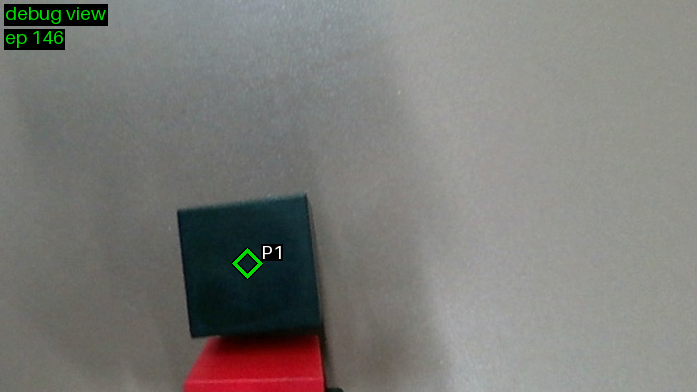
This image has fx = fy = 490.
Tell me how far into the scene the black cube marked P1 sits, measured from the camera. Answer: I'd say 126 millimetres.
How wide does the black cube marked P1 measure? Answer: My estimate is 34 millimetres.
